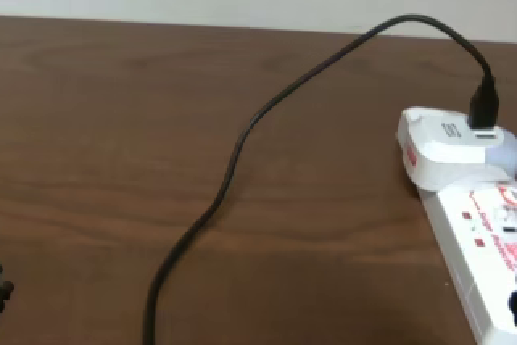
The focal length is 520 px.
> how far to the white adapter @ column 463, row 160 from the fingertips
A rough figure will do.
274 mm away.
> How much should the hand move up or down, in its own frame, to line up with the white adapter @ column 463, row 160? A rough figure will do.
Go 97 mm down.
